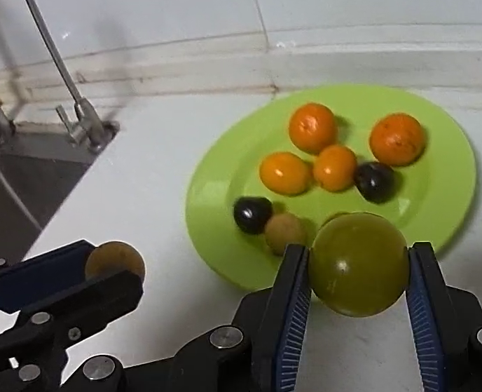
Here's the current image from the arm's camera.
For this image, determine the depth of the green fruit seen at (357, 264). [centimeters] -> Its depth is about 10.7 cm.
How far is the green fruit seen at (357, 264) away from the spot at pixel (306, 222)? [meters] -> Estimated: 0.198 m.
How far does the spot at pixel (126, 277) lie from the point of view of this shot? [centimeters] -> It's 16.8 cm away.
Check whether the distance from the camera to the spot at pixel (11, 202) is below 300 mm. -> nope
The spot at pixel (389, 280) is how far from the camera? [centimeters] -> Somewhere near 10.7 cm.
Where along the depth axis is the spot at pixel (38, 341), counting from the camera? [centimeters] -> I'd say 11.7 cm.
